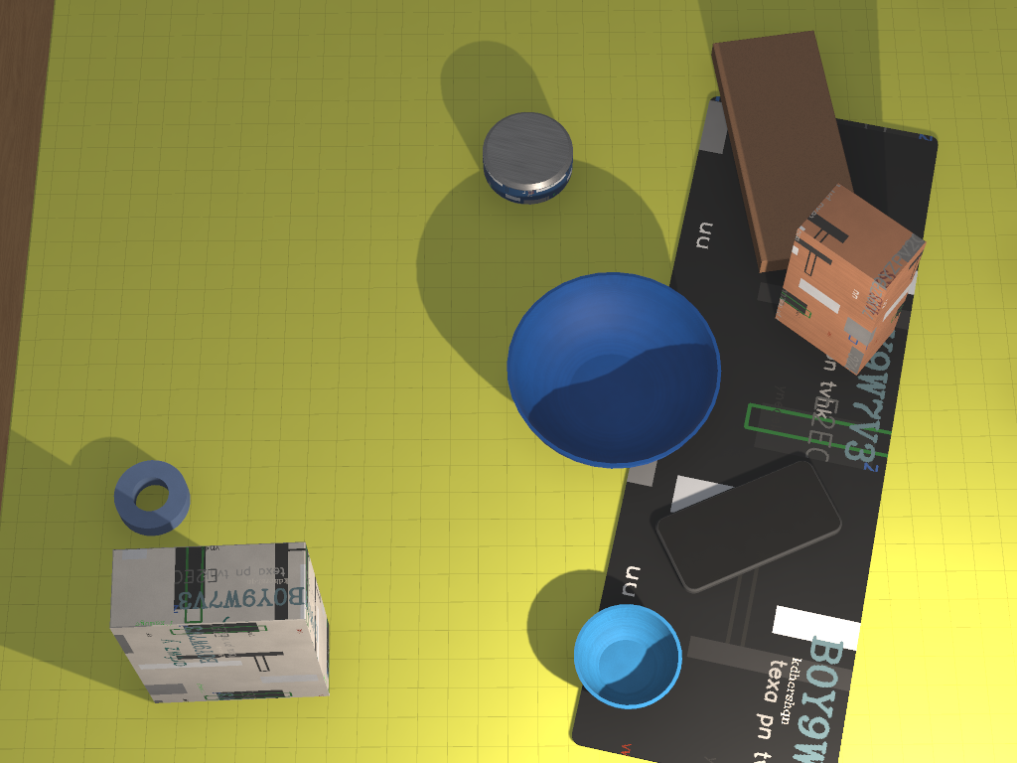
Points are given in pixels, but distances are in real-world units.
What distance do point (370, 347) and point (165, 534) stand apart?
9.95 inches

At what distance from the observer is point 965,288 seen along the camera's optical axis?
1.902 m

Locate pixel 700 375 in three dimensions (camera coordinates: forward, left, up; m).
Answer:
(1.831, -0.171, 0.006)

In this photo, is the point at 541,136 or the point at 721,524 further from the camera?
the point at 541,136

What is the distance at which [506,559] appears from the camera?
1796 millimetres

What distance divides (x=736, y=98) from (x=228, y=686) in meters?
0.733

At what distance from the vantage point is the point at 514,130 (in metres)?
1.935

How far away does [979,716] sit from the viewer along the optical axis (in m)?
1.735

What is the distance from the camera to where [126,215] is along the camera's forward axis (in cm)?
194.1

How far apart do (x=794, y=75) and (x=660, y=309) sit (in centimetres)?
29.0

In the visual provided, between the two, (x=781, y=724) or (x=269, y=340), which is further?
(x=269, y=340)

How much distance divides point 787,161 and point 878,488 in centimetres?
32.8

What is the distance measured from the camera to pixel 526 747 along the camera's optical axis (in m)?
1.727

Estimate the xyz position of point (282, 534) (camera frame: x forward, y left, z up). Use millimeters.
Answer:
(1807, 198, -134)

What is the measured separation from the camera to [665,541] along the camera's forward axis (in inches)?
70.46

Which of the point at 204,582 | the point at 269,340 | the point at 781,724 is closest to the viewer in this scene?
the point at 204,582

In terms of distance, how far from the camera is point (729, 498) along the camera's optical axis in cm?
180.6
